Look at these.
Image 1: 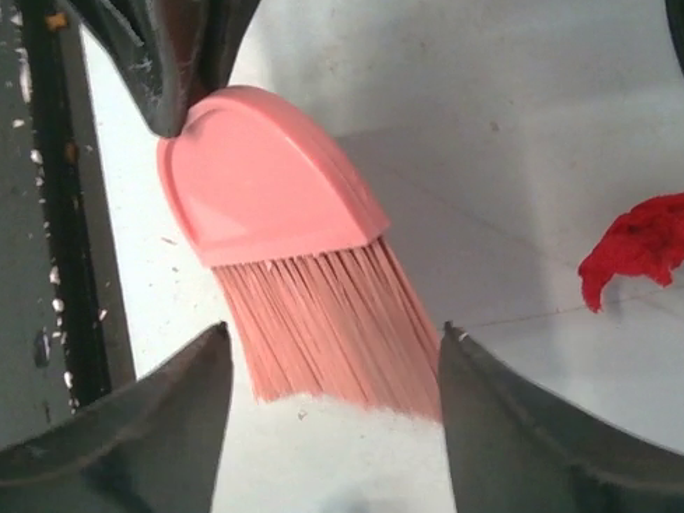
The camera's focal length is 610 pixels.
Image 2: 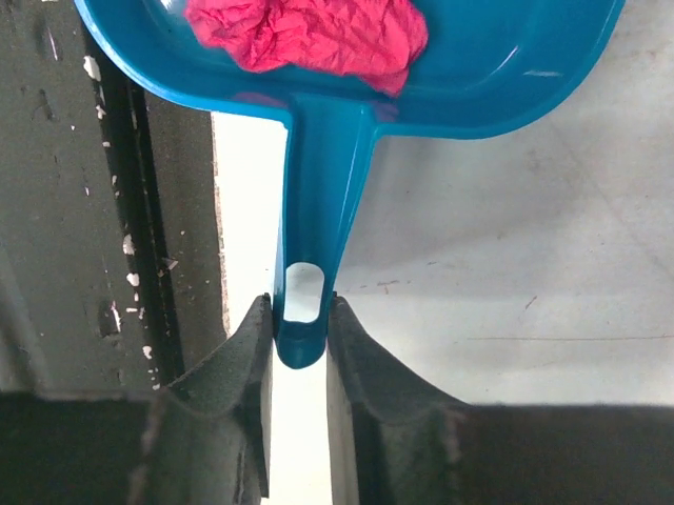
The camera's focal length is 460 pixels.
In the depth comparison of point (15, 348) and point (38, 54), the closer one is point (38, 54).
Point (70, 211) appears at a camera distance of 5 inches.
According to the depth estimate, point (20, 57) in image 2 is 4 inches from the camera.
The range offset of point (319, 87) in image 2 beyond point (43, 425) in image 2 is 3 inches.
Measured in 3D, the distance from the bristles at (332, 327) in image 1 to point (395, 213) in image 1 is 3 inches.
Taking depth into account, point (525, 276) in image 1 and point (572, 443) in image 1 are 6 inches apart.
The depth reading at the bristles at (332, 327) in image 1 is 7 inches.
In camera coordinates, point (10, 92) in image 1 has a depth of 11 inches.
